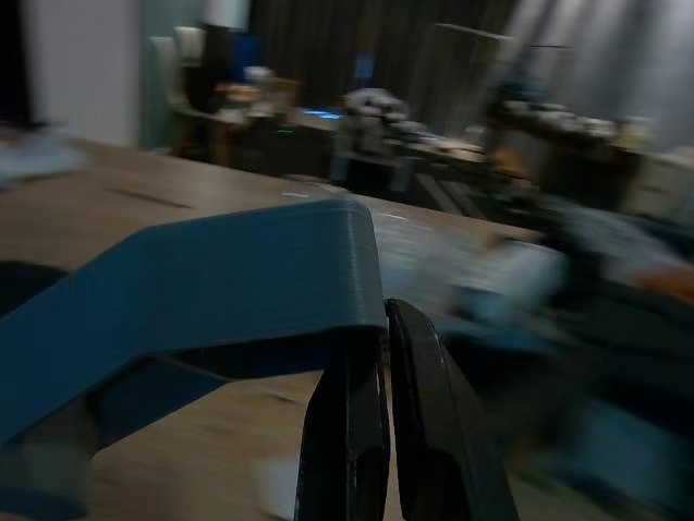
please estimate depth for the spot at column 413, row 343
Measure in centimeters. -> around 8 cm
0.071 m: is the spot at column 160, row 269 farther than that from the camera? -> yep
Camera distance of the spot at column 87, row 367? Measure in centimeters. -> around 9 cm
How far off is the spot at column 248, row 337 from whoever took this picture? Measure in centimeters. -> around 9 cm
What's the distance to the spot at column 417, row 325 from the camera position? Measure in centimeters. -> around 9 cm
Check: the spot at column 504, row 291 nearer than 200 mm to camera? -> nope
